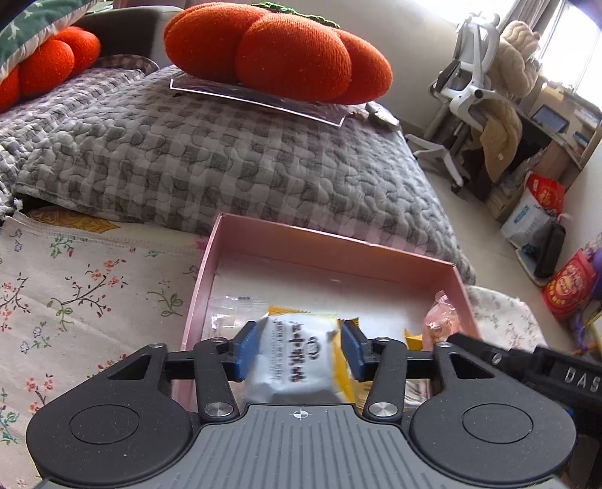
### Locate a pink box with one point.
(331, 246)

### How far from the camera would you say the spot at (355, 28) is? Tell me briefly.
The depth is 144.5 centimetres.

### Camera distance of the spot at (121, 99)? Tell me briefly.
Estimated at 26.3 centimetres.

### How far would I have to move to get from the spot at (140, 164) to the white printed packet at pixel (297, 357) in a straight line? Tell me briefly.
Just about 22.4 centimetres.

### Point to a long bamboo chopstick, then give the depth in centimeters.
I can't tell, because I don't see any long bamboo chopstick.

